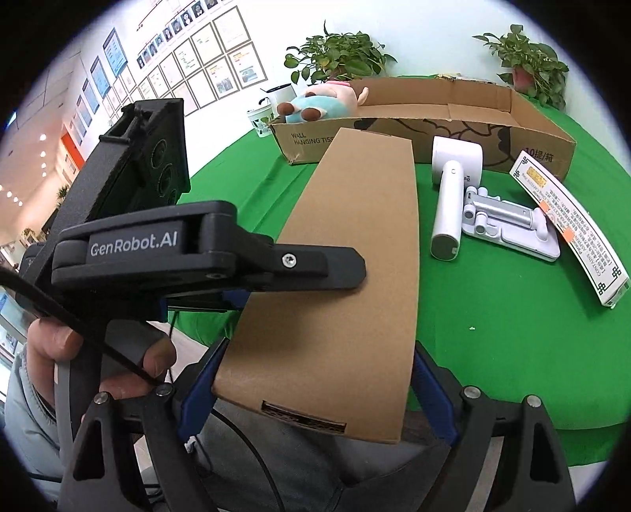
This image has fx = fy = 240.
By my estimate, the spot at <214, 86> is 124.5 cm from the camera.
In camera coordinates, the smooth white dryer at <453, 189> has a depth of 19.4 cm.
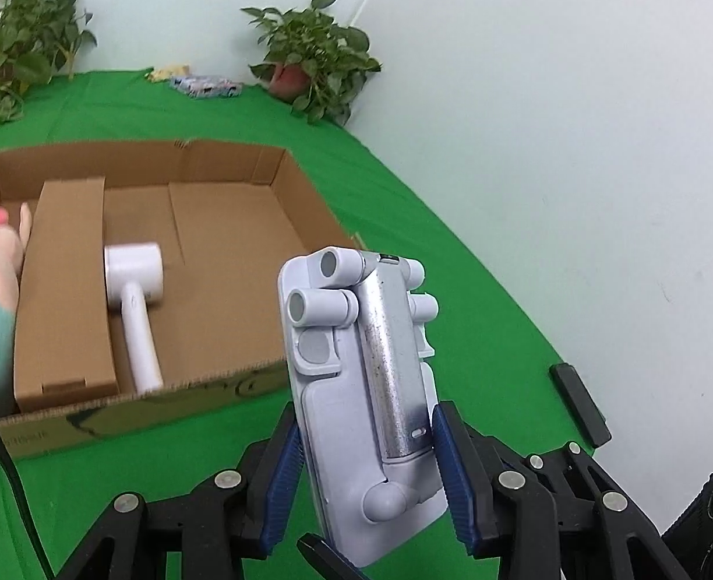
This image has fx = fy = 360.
By my estimate, the silver metal bar at <389, 357> is 11.5 cm from the camera.
In camera coordinates, the spot at <506, 492> has a depth of 6.8 cm.
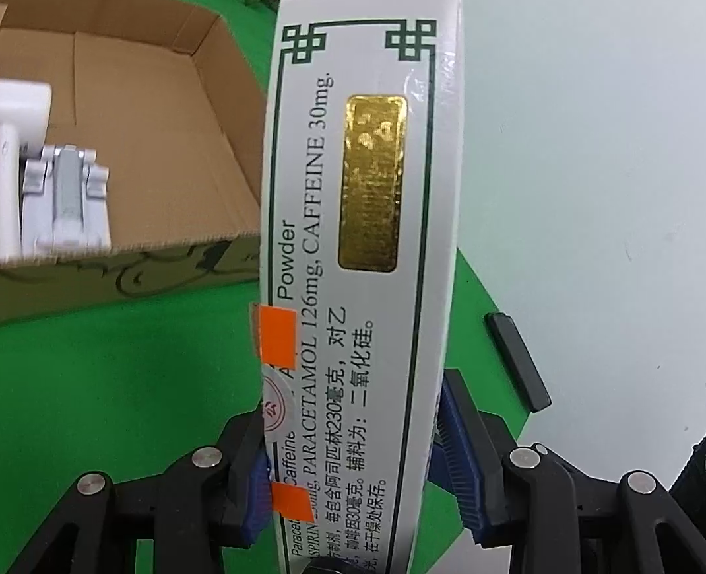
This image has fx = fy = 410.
By my estimate, the green cloth at <69, 410> is 16.5 cm from the camera.
In camera coordinates, the spot at <691, 127> has a depth of 45.5 cm.
